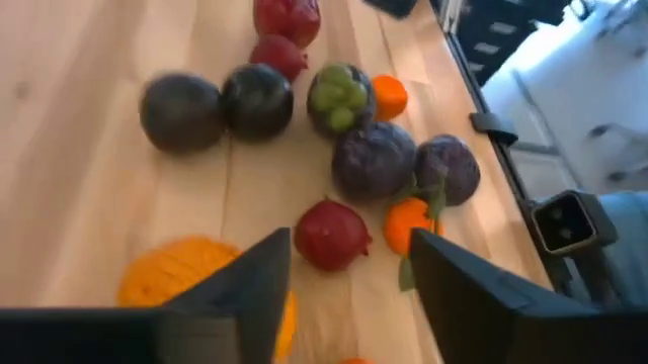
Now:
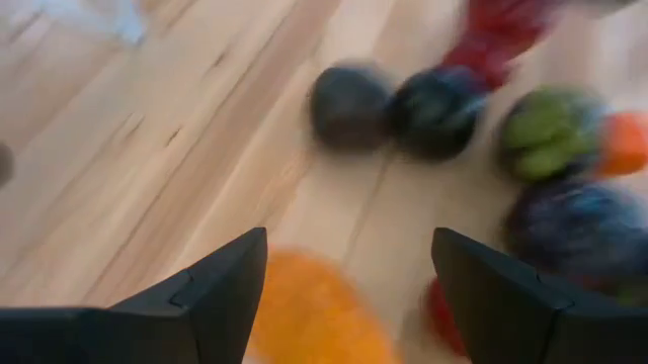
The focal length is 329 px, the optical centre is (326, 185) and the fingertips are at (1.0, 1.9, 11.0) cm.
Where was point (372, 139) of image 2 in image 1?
[212, 133]
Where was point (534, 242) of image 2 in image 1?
[350, 174]
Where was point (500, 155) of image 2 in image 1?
[314, 120]
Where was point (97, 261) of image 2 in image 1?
out of view
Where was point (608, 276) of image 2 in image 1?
[395, 182]
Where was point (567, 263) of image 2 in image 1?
[371, 181]
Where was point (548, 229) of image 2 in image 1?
[355, 162]
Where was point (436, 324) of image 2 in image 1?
[305, 255]
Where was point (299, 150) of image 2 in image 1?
[146, 161]
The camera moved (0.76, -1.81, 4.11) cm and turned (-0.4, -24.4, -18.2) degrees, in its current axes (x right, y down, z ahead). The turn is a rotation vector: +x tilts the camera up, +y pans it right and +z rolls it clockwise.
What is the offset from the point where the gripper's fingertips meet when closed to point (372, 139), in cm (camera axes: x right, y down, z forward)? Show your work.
Same point in image 1: (212, 133)
Lens distortion: small
Corrected for the turn = (212, 133) rotated by (0.4, 24.4, 18.2) degrees = (375, 123)
Parallax in y = 123 - 139 = -16 px
Pixels from centre = 123 - 185 = -62 px
Depth = (focal length * move down - pixels from centre * move ahead) / parallax = (329 * (-1.81) - (-62) * 4.11) / (-16) = (-595.49 - (-254.82)) / (-16) = -340.67 / (-16) = 21.3 cm
Right of the camera = (x - centre x) * depth / focal length = (372 - 326) * 21.3 / 329 = 3.0 cm
Down from the camera = (y - centre y) * depth / focal length = (139 - 185) * 21.3 / 329 = -3.0 cm
From the fingertips = (right, down, depth) - fingertips = (3.0, -3.0, 21.3) - (1.0, 1.9, 11.0) = (2.0, -4.9, 10.3) cm
Between the fingers? no
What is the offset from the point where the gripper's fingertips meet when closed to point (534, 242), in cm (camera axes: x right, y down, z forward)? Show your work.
Same point in image 1: (350, 174)
Lens distortion: small
Corrected for the turn = (350, 174) rotated by (0.4, 24.4, 18.2) degrees = (506, 204)
Parallax in y = 204 - 242 = -38 px
Pixels from centre = 204 - 185 = 19 px
Depth = (focal length * move down - pixels from centre * move ahead) / parallax = (329 * (-1.81) - 19 * 4.11) / (-38) = (-595.49 - 78.09) / (-38) = -673.58 / (-38) = 17.7 cm
Right of the camera = (x - centre x) * depth / focal length = (534 - 326) * 17.7 / 329 = 11.2 cm
Down from the camera = (y - centre y) * depth / focal length = (242 - 185) * 17.7 / 329 = 3.1 cm
From the fingertips = (right, down, depth) - fingertips = (11.2, 3.1, 17.7) - (1.0, 1.9, 11.0) = (10.2, 1.2, 6.7) cm
Between the fingers? no
